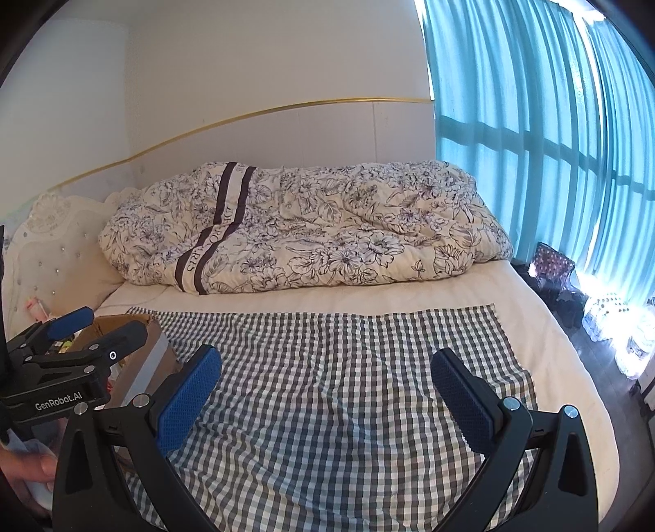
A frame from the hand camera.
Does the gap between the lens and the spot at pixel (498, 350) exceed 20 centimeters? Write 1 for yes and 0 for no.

1

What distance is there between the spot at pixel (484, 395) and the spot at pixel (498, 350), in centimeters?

The distance separating the spot at pixel (484, 395) and the spot at pixel (498, 350) is roughly 43.6 centimeters.

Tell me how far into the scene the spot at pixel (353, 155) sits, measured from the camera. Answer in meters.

The spot at pixel (353, 155) is at a depth of 1.232 meters.

